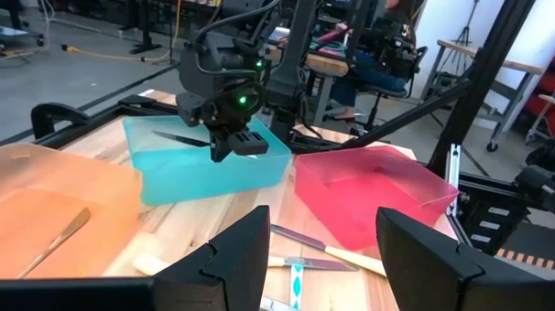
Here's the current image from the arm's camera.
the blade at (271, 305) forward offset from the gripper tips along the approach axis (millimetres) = 163
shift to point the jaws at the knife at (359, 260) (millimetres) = 78 right, then 210 down
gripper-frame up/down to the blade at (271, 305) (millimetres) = 205 down
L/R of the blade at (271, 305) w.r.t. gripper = left
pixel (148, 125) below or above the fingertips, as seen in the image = above
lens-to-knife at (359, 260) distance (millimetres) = 418
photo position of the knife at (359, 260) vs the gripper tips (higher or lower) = lower
